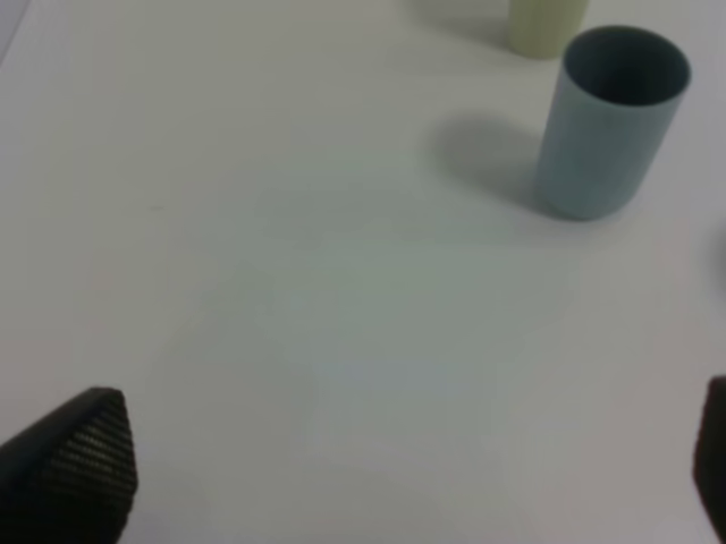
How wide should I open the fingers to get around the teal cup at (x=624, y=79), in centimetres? I'd estimate 6.7 centimetres.
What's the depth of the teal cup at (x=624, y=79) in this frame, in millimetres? Depth: 429 millimetres.
